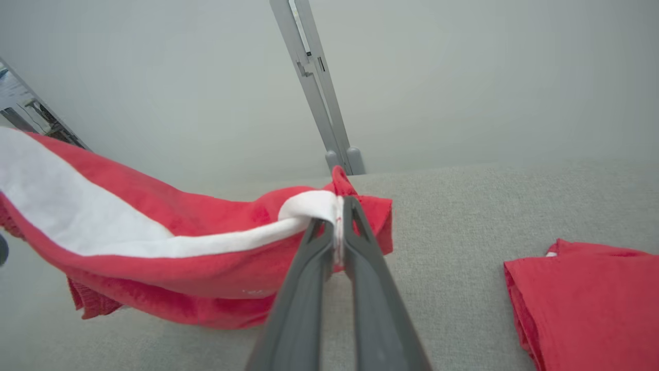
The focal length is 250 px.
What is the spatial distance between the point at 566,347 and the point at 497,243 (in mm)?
118

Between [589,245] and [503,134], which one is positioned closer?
[589,245]

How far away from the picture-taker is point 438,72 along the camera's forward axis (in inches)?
22.34

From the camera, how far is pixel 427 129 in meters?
0.670

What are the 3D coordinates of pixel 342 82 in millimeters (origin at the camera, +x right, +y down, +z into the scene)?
(35, -254, 629)

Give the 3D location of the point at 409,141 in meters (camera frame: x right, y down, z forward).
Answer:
(0.227, -0.119, 0.705)

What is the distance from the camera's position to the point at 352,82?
624mm

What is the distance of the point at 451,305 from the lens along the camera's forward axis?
0.816ft

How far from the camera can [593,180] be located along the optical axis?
32.0 centimetres

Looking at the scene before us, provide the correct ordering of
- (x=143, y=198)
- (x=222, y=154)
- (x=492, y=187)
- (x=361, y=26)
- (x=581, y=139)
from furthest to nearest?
(x=222, y=154)
(x=581, y=139)
(x=361, y=26)
(x=492, y=187)
(x=143, y=198)

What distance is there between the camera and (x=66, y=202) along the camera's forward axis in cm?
14.0

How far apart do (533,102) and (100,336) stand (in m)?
0.916

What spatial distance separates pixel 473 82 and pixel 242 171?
75.6 cm

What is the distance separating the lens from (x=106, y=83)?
77.1 centimetres

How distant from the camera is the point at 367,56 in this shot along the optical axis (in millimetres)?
576

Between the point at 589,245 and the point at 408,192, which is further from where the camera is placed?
the point at 408,192

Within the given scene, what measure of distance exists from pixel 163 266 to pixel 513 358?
0.273 meters
